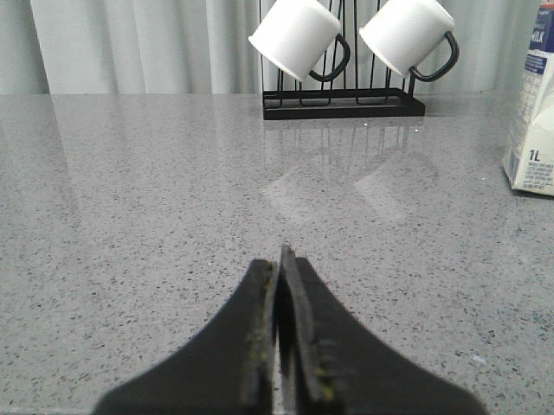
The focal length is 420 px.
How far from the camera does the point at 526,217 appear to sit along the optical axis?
1.054ft

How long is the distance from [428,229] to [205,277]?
0.534 feet

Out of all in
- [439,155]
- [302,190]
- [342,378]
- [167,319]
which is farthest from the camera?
[439,155]

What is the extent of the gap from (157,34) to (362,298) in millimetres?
623

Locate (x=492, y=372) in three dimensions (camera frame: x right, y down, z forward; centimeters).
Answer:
(9.6, 8.2, 19.1)

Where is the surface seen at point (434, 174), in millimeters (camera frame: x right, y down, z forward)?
(148, -13, 403)

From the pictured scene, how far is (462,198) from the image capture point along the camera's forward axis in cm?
35.3

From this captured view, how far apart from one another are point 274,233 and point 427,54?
1.226 ft

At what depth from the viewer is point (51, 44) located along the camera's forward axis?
28.32 inches

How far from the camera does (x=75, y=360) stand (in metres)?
0.202

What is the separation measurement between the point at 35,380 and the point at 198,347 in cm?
16.3

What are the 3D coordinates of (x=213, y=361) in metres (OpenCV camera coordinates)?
(-0.010, 0.027, 0.067)

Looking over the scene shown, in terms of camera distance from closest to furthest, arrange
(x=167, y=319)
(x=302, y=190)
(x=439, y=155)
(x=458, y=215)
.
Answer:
1. (x=167, y=319)
2. (x=458, y=215)
3. (x=302, y=190)
4. (x=439, y=155)

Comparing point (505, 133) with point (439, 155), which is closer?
point (439, 155)

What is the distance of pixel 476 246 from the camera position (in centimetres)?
28.5

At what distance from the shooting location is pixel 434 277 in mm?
255

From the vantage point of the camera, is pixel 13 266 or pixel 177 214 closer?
pixel 13 266

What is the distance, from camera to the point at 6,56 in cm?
72.9

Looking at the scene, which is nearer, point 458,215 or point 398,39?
point 458,215

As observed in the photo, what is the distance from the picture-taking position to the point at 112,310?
0.233 meters

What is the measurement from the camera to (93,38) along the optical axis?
0.719 metres

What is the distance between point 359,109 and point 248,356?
1.792ft
